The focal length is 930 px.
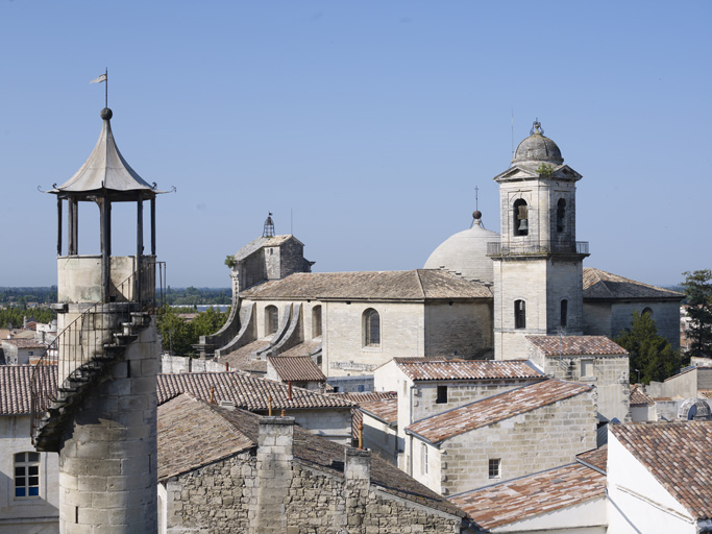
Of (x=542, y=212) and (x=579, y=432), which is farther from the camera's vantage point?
(x=542, y=212)

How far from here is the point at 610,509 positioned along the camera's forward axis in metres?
19.8

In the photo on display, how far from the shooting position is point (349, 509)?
1672 centimetres

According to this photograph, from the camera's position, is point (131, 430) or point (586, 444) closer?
point (131, 430)

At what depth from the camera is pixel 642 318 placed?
4600 cm

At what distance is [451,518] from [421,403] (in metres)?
8.62

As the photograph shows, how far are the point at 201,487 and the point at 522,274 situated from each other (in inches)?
1167

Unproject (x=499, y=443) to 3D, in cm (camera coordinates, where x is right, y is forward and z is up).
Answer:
(348, 2248, -427)

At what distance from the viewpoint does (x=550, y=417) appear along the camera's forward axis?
2288 cm

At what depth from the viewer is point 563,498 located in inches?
792

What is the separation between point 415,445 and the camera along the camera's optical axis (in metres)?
24.5

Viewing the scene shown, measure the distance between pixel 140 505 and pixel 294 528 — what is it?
4549 mm

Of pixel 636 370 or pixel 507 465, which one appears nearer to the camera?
pixel 507 465

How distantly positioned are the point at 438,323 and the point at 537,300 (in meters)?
5.23

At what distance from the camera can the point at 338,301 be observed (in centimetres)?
5031

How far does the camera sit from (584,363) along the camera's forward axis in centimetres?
2911

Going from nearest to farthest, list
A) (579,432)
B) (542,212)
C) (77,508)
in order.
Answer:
(77,508), (579,432), (542,212)

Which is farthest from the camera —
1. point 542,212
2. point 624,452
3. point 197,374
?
point 542,212

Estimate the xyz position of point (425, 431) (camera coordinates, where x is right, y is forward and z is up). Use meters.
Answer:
(1.80, 23.98, -4.23)

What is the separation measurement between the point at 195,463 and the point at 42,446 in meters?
4.22

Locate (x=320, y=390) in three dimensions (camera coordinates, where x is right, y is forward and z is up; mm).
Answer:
(-1282, 33656, -4470)

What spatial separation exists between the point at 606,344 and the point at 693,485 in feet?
40.5

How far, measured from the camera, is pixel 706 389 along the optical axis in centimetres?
4209
